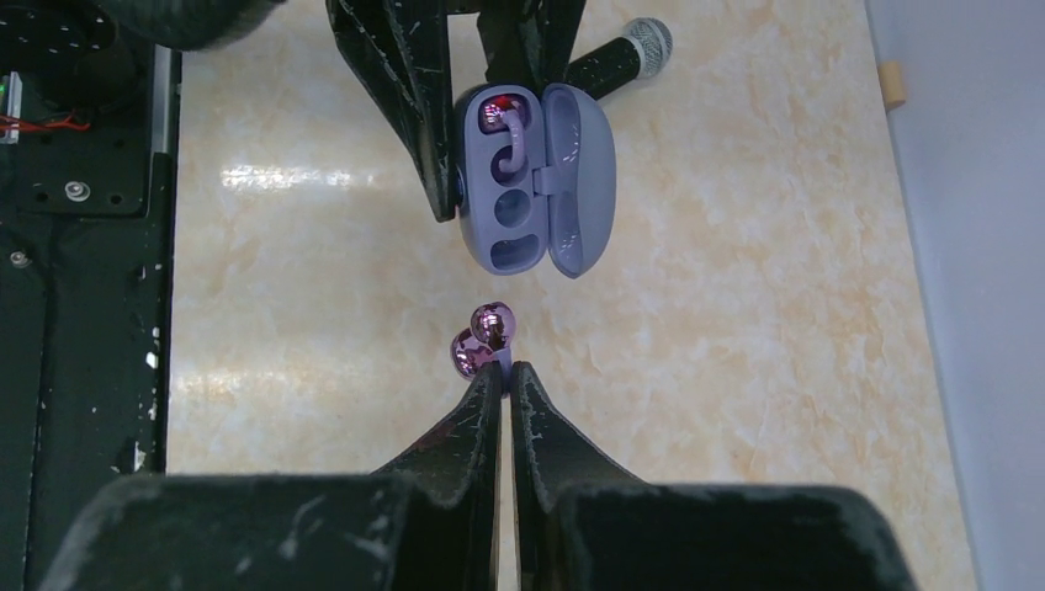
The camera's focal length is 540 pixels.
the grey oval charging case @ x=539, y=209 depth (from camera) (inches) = 7.1
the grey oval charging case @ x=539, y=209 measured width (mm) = 49
